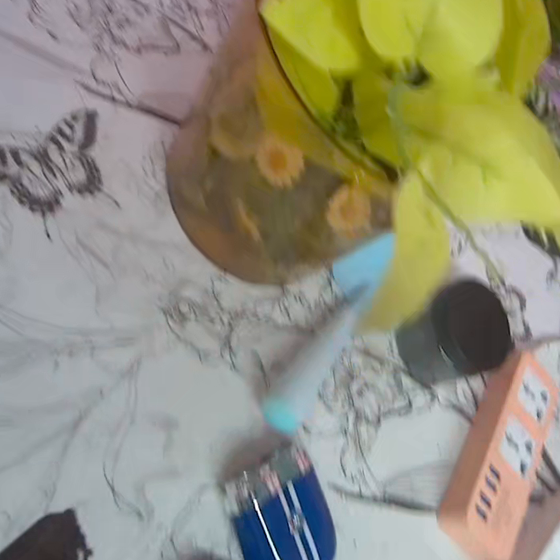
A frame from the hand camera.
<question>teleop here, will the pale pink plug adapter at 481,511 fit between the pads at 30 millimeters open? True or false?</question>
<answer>False.</answer>
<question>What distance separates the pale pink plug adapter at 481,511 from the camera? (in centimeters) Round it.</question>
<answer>38 centimeters from the camera.</answer>
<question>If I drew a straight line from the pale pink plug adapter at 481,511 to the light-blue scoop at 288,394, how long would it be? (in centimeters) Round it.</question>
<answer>My estimate is 16 centimeters.</answer>
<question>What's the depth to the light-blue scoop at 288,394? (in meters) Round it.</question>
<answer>The depth is 0.35 meters.</answer>
